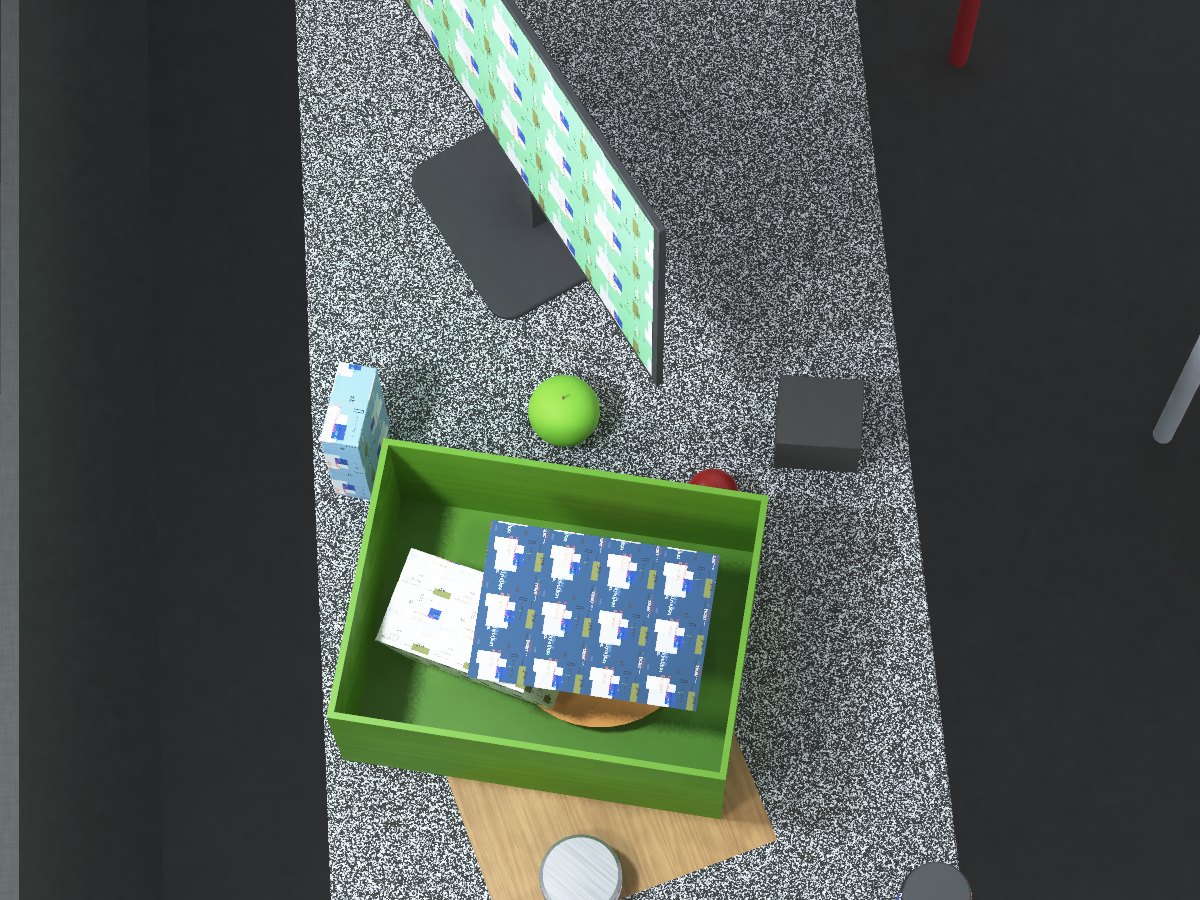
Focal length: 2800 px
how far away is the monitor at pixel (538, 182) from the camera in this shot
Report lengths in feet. approx. 9.6ft
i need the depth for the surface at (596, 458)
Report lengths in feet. approx. 10.0ft
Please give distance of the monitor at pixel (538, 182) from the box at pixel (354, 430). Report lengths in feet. approx. 1.1ft
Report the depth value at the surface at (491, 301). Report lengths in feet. approx. 10.2ft
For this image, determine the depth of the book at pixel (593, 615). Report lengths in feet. approx. 9.2ft
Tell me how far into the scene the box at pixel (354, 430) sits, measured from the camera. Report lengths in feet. approx. 9.5ft
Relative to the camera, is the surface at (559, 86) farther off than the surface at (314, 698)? no
